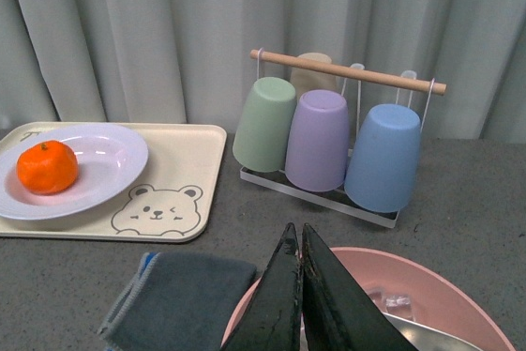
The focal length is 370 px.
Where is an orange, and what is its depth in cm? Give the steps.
Position in the image: (48, 165)
Edges: (35, 145), (59, 192)
Size in pixels = sqrt((59 - 35)^2 + (192 - 145)^2) = 53 px
Actual size ≈ 7.3 cm
Depth = focal length * actual size / size in pixels = 370 * 7.3 / 53 = 51.0 cm
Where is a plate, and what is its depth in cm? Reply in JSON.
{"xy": [111, 151], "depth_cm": 60.4}
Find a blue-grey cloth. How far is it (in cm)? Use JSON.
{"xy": [167, 322], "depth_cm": 35.7}
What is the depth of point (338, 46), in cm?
58.3
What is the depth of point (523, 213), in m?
0.498
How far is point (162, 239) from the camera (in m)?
0.447
